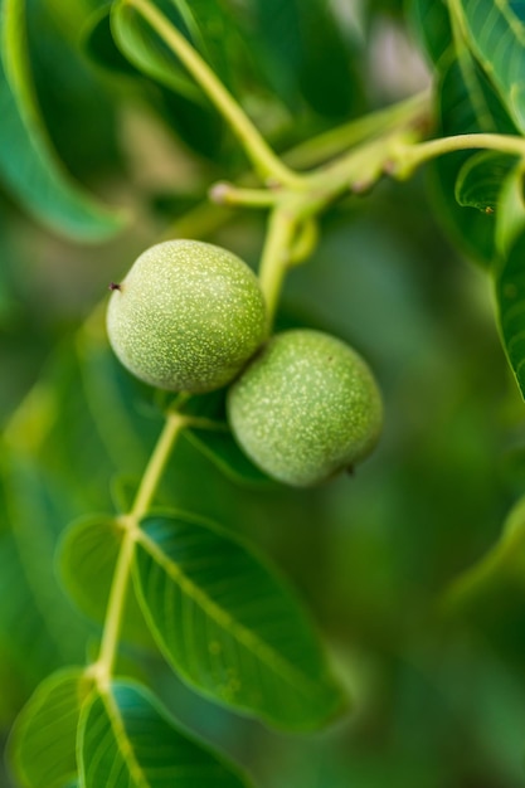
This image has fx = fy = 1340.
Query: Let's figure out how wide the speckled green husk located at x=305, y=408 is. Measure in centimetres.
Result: Approx. 4.0 cm.
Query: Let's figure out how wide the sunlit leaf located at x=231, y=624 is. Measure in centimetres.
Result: Approx. 3.9 cm.
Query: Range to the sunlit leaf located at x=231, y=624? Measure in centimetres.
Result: Approx. 38.6 cm.
